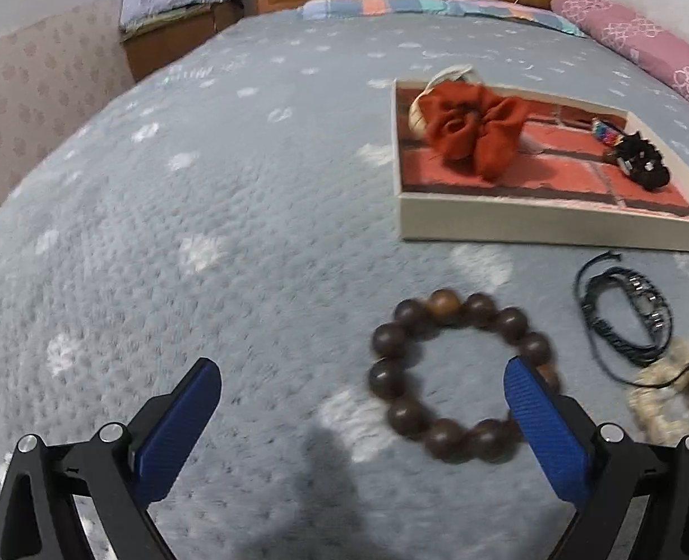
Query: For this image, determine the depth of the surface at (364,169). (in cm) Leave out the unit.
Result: 28.1
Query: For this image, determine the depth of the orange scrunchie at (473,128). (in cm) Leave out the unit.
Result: 23.8
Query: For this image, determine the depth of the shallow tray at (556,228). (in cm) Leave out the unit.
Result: 19.6
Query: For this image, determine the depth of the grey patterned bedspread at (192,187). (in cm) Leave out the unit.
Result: 28.3
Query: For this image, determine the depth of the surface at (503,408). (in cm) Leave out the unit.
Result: 14.5
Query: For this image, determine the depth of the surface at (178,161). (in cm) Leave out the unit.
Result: 32.1
